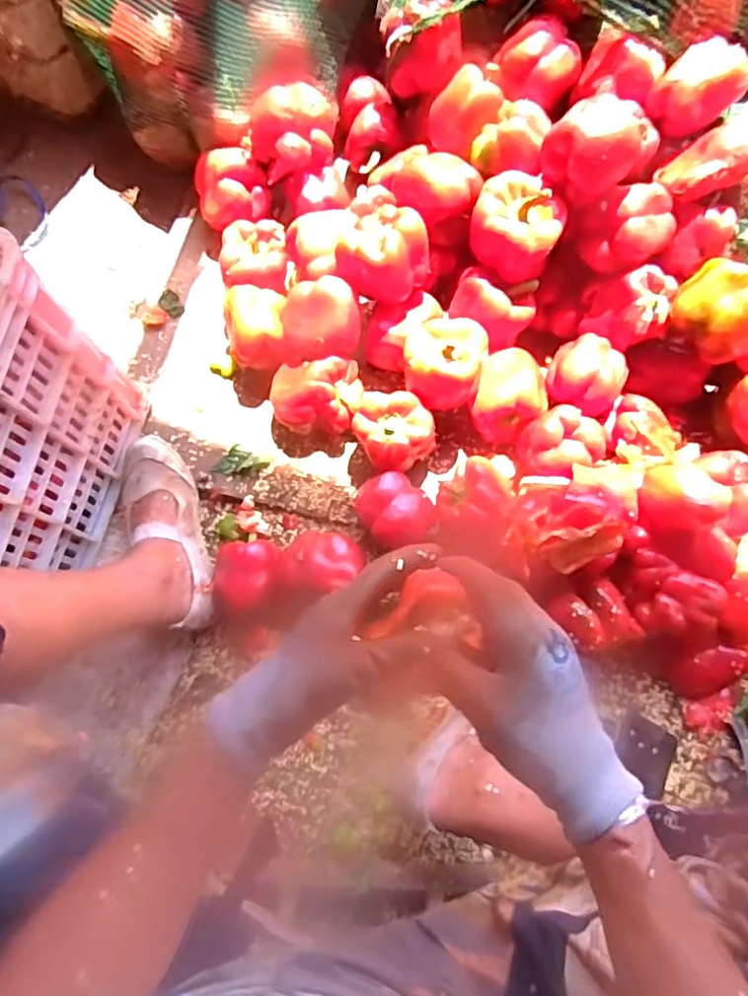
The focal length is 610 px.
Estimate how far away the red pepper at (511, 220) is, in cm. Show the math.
Opposite edges: (516, 170), (516, 285)
Real span ≈ 13.8 cm
Span in pixels = 285 − 170 = 115 px
Depth = focal length × real span / span in pixels = 610 × 13.8 / 115 = 73.2 cm
